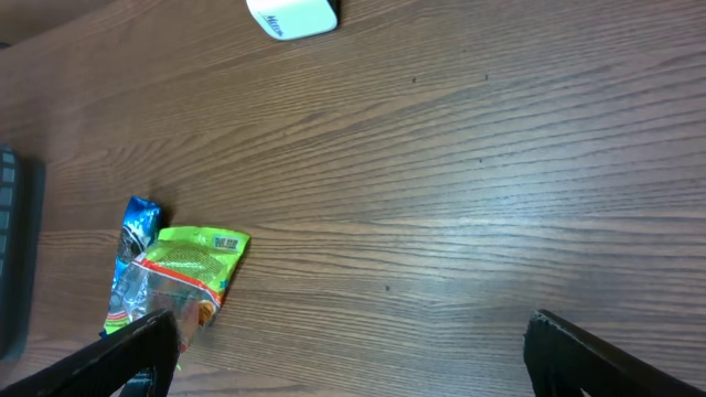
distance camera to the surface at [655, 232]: 25.8 cm
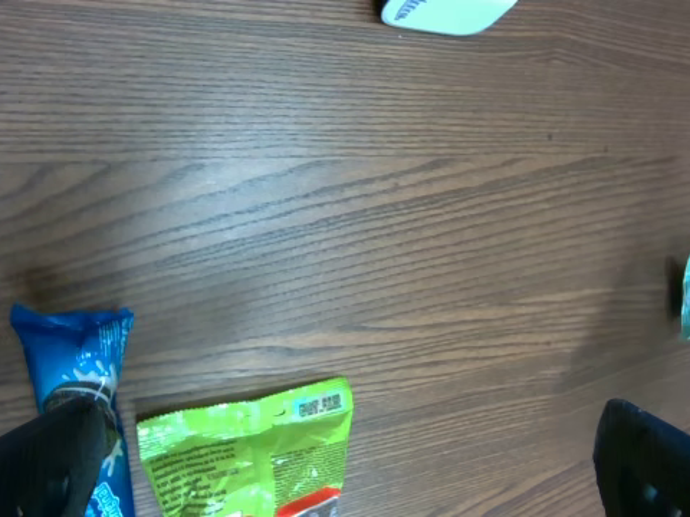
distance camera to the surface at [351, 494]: 35.1 cm
